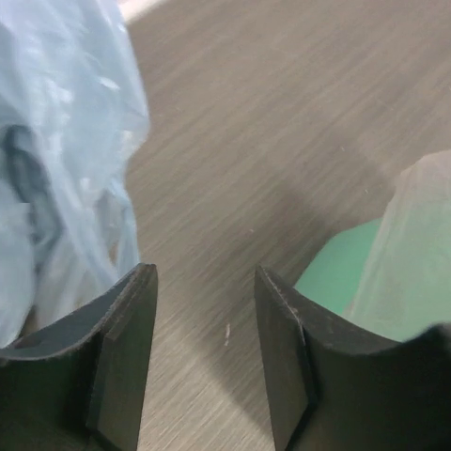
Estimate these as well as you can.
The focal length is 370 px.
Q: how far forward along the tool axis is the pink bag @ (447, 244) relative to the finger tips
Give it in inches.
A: 1.2 in
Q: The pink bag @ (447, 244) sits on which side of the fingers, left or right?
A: right
